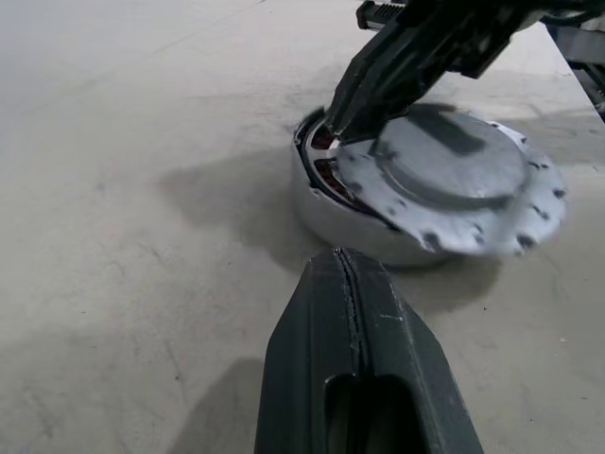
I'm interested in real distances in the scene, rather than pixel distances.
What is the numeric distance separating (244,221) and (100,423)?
3.56 inches

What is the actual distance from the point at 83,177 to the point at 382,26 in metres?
0.170

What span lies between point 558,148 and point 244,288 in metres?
0.211

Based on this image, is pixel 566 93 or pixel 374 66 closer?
pixel 374 66

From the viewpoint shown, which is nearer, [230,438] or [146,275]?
[230,438]

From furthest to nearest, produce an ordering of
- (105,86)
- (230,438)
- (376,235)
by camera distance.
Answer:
1. (105,86)
2. (376,235)
3. (230,438)

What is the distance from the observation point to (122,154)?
0.200 metres

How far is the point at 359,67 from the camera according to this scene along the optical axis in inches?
5.76

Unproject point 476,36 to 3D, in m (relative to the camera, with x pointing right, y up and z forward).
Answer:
(0.074, 0.081, 0.155)

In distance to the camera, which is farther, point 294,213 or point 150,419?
point 294,213

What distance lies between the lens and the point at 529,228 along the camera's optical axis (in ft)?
0.411

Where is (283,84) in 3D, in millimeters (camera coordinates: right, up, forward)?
(-15, 109, 280)

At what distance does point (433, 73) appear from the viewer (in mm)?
154

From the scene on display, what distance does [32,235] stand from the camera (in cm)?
14.9

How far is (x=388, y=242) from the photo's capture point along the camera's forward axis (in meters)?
0.128

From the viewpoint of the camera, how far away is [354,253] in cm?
8.9

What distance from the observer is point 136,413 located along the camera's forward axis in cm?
10.0

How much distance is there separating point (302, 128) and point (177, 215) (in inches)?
2.68

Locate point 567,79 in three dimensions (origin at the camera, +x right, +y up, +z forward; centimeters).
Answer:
(22.3, 12.5, 30.8)

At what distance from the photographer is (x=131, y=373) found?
10.8 cm

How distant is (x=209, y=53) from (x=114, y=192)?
19.6cm

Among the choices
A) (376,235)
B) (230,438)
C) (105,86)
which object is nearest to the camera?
(230,438)

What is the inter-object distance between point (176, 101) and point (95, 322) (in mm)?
176
